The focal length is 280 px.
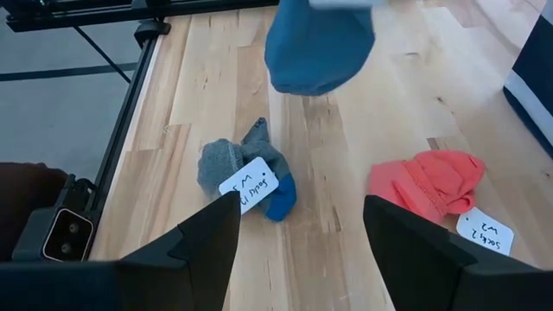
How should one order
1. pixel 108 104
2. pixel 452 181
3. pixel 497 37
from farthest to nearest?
pixel 108 104 → pixel 497 37 → pixel 452 181

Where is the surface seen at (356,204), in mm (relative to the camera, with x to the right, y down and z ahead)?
(78, 46, 282)

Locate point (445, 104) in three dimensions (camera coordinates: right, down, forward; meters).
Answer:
(0.209, -0.068, 0.349)

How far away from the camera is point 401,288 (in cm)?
8.1

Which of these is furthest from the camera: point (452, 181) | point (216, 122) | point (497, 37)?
point (497, 37)

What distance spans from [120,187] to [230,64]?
9.13 inches

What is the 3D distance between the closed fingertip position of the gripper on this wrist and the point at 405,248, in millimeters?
40

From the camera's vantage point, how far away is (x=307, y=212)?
0.924 feet

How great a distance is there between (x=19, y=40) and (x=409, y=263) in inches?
106.52

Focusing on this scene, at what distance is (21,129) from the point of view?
1.416 meters

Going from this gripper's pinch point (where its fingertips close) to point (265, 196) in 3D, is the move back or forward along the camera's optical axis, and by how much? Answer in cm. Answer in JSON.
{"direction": "forward", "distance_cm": 15.9}

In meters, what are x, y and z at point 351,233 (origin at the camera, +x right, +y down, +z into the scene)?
(0.069, 0.072, 0.266)

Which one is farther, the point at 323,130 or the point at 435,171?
the point at 323,130

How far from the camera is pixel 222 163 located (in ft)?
0.843

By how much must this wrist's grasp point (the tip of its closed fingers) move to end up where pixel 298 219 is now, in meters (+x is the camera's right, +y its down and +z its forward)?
(0.009, 0.043, 0.168)

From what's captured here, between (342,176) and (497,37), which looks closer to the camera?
(342,176)

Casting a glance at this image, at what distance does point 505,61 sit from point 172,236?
1.603ft

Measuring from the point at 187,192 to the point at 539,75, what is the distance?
15.73 inches

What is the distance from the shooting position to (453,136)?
0.320 metres

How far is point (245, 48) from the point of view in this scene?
0.443 metres

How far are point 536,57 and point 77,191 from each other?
0.500 m

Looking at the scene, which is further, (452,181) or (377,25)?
(377,25)

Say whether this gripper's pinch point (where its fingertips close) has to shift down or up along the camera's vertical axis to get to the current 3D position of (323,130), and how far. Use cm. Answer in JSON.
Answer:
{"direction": "up", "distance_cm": 5.1}

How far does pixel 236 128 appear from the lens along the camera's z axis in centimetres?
34.9

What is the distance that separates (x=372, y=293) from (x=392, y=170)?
11.0 cm

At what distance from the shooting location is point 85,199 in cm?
29.2

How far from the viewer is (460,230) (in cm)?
25.2
